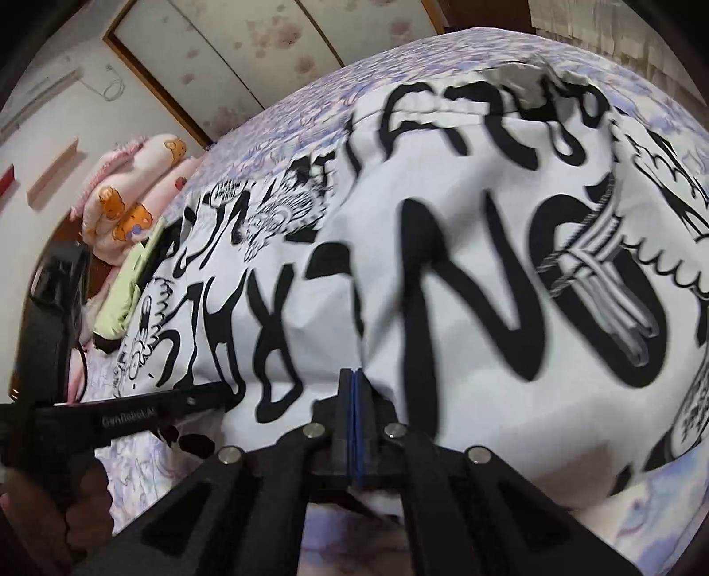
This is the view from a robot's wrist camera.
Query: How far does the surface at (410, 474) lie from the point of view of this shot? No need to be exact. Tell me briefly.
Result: The depth is 0.06 meters.
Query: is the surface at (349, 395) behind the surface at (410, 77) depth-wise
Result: nope
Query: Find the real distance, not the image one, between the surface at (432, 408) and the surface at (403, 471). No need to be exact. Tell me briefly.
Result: roughly 0.04 meters
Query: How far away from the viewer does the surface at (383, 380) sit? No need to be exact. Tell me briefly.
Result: It's 0.11 meters away.
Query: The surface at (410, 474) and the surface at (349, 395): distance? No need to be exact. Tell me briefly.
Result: They're about 0.05 meters apart.
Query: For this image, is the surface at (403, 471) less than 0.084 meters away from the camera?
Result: yep
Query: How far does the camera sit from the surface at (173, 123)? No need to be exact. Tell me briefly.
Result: The camera is 1.48 meters from the surface at (173, 123).
